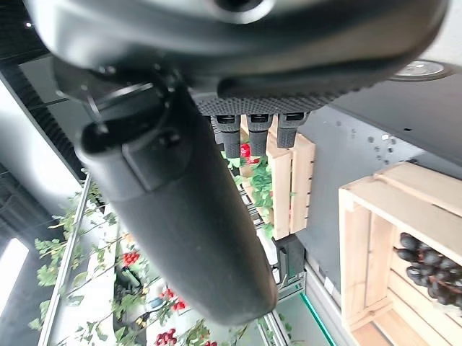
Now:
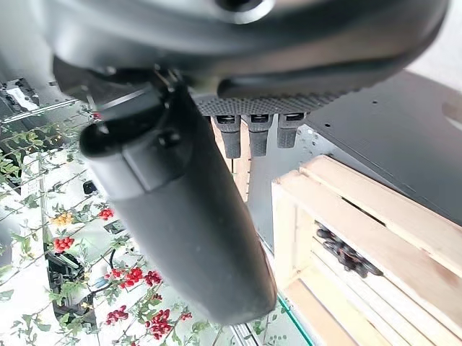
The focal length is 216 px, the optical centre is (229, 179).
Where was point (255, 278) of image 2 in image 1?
on the gripper
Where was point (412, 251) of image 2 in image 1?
out of view
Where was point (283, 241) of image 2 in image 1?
[351, 269]
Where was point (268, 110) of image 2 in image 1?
on the gripper
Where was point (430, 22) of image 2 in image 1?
on the gripper
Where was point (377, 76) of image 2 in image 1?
on the gripper
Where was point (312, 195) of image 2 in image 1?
[395, 204]
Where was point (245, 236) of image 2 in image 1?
on the gripper
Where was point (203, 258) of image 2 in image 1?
on the gripper
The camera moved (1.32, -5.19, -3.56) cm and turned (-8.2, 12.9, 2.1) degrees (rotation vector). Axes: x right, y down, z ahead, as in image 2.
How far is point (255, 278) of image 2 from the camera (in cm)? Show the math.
Same point in image 1: it moves with the camera, so can't triangulate
Depth ≈ 8.1 cm
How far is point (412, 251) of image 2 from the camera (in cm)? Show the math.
Same point in image 1: out of view, so can't triangulate
Depth ≈ 31.1 cm
